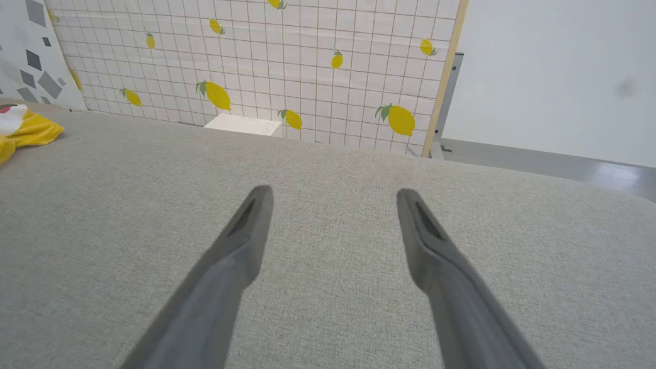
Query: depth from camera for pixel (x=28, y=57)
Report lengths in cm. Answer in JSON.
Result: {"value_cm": 105.0}
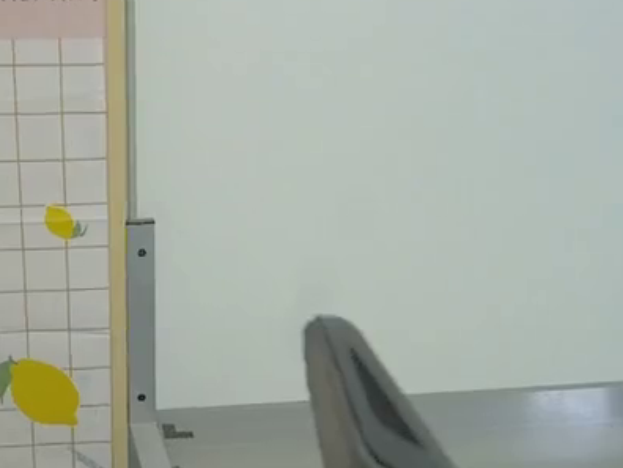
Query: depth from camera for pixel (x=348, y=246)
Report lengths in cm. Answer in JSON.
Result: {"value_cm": 114.9}
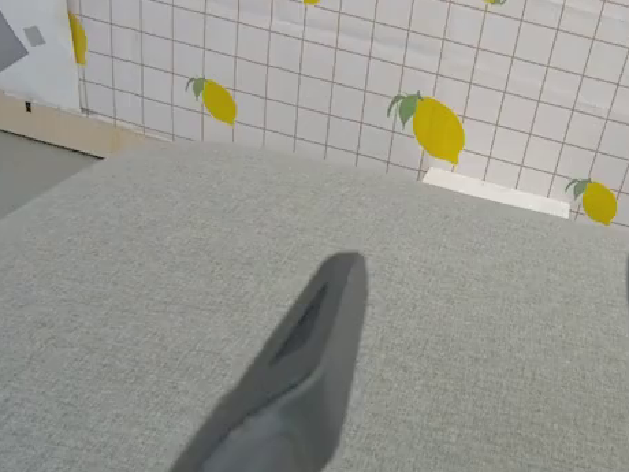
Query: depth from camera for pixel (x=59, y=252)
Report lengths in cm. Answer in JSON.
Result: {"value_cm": 38.7}
